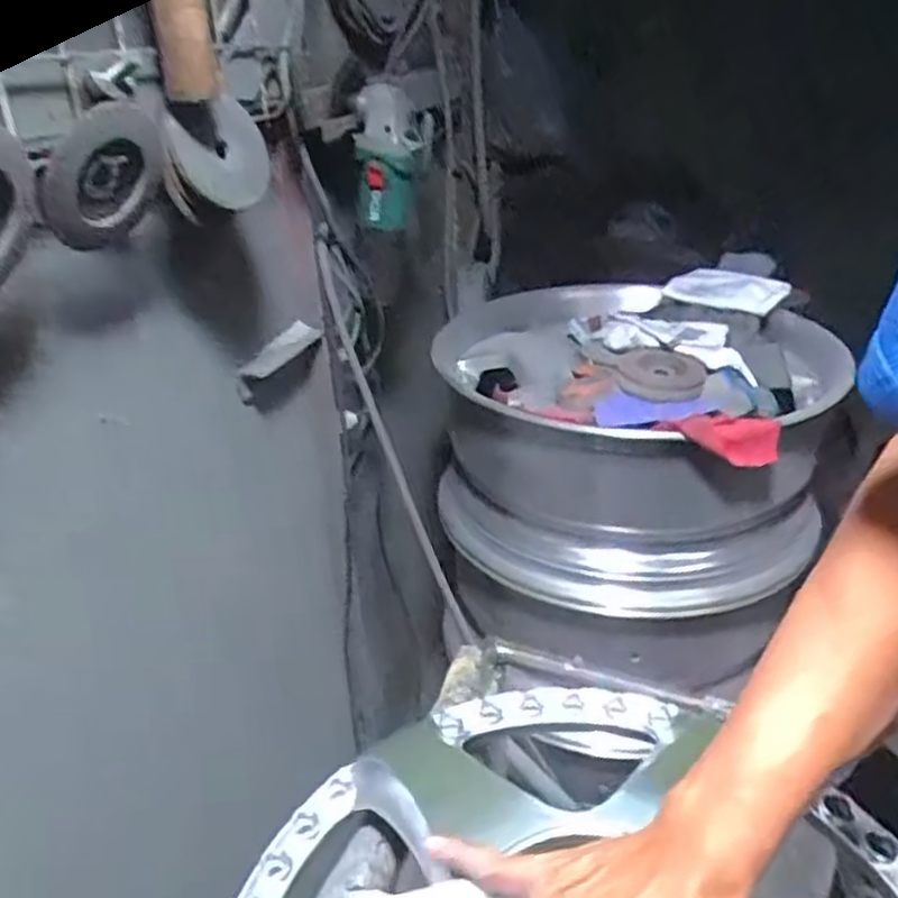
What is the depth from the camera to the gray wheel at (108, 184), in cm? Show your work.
Edges: (101, 103), (101, 248)
True span parallel to the image plane ≈ 9.0 cm
Span in pixels = 248 − 103 = 145 px
Focal length ≈ 780 px
Depth = focal length × true span / span in pixels = 780 × 9.0 / 145 = 48.4 cm
